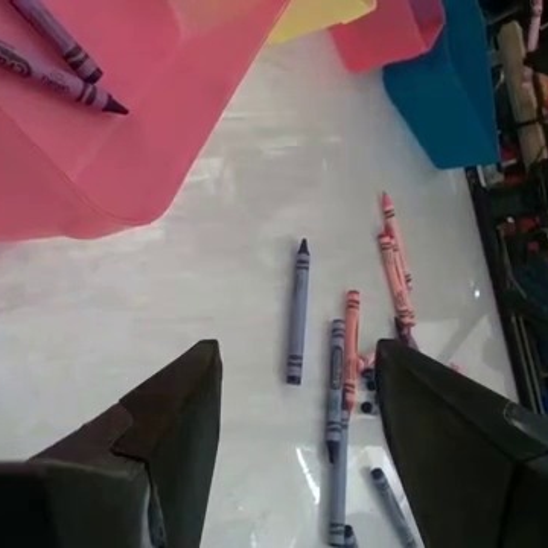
Where would you grab the pink tray at [32, 168], its right or left side, to pull it out toward the nearest side edge of the image?
A: right B: left
B
To push the pink tray at [32, 168] out of the shot without it ever being centred, should the camera turn left or right?
A: left B: right
B
